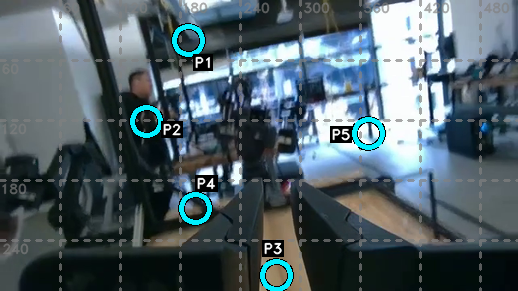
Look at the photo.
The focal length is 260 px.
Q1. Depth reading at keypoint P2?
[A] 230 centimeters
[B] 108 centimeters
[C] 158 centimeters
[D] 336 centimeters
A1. A

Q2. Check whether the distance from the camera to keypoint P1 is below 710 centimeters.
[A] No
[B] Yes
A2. B

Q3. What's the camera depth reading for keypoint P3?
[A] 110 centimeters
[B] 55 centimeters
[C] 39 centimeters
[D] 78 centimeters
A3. B

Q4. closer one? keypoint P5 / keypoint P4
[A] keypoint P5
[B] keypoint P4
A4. B

